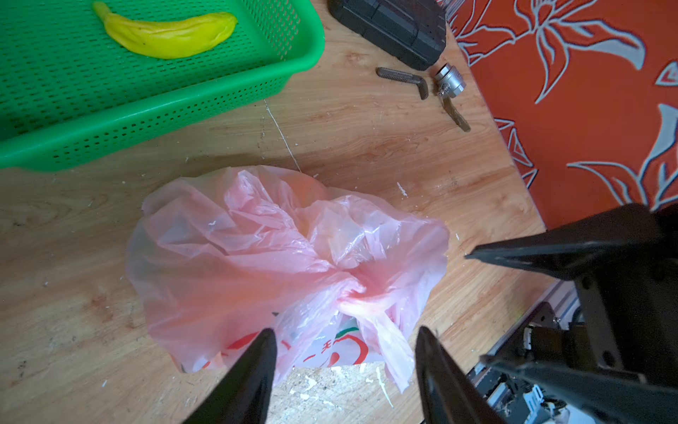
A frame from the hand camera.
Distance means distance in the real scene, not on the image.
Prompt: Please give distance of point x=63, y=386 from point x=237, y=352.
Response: ~0.192m

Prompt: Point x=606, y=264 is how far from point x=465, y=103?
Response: ~0.527m

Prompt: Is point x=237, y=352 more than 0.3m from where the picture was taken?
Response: No

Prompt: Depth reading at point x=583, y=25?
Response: ~0.500m

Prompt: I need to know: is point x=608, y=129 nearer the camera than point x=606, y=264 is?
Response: No

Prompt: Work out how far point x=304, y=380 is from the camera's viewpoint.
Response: ~0.280m

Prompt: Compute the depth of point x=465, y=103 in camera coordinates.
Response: ~0.580m

